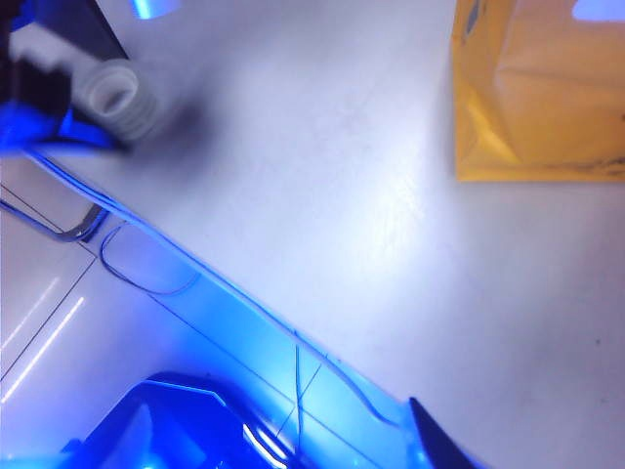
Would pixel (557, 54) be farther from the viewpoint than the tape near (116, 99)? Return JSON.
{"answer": false}

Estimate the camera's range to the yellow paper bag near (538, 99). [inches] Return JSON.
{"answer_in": 5.9}

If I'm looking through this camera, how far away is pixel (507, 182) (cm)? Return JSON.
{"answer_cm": 22.8}

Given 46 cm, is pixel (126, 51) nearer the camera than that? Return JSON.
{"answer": true}

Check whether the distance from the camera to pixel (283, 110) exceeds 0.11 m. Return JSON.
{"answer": true}

